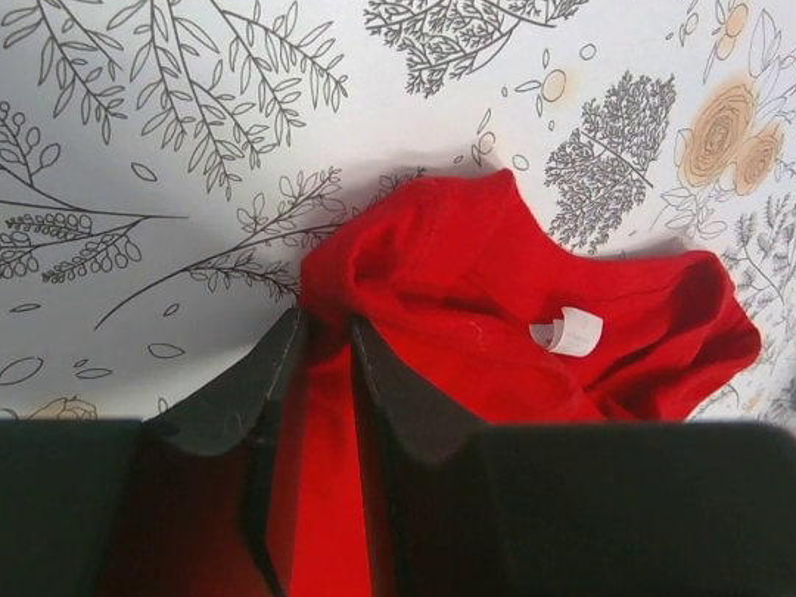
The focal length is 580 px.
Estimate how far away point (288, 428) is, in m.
0.09
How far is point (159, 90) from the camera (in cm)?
10.9
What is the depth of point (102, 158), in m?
0.11
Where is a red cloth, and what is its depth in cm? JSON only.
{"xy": [451, 267], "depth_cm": 16.2}
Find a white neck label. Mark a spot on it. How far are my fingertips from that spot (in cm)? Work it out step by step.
Where the fingertips would meet: at (325, 324), depth ≈ 14.9 cm
White neck label: at (572, 336), depth ≈ 20.1 cm
Ahead = object depth − fingertip depth = 20.1 − 14.9 = 5.2 cm
Right of the fingertips ≈ 8.6 cm
Down from the fingertips ≈ 1.1 cm
Total distance = √(ahead² + right² + down²) = √(5.2² + 8.6² + 1.1²) = 10.1 cm
